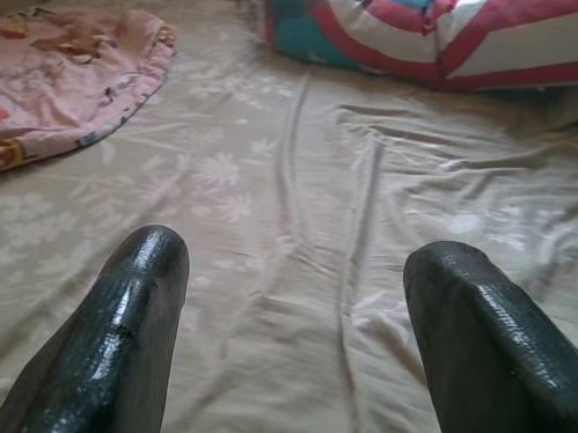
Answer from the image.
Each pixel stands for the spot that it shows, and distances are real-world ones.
<question>dist the spot at x=199, y=186 to the spot at x=199, y=387?</question>
<answer>The spot at x=199, y=186 and the spot at x=199, y=387 sit about 35.3 cm from each other.</answer>
<question>between the spot at x=33, y=96 and the spot at x=199, y=186 which is further from camera</question>
<answer>Ranking the spot at x=33, y=96 and the spot at x=199, y=186 by depth, the farther comes out as the spot at x=33, y=96.</answer>
<question>The spot at x=33, y=96 from the spot at x=396, y=7, distance?</question>
<answer>The straight-line distance between the spot at x=33, y=96 and the spot at x=396, y=7 is 75.4 cm.</answer>
